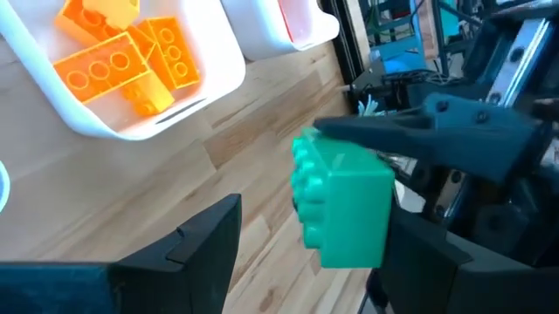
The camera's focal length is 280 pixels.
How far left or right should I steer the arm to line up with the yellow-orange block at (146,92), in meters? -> left by 0.126 meters
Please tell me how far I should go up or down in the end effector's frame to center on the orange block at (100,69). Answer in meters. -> up by 0.047 meters
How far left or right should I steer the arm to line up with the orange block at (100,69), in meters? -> left by 0.148 meters
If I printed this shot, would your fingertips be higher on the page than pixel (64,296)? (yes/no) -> yes
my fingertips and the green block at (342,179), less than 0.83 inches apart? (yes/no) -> no
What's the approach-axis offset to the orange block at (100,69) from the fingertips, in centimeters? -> 12.6 centimeters
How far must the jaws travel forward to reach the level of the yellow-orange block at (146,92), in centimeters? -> 14.8 centimeters
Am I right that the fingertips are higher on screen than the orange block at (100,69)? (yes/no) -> no
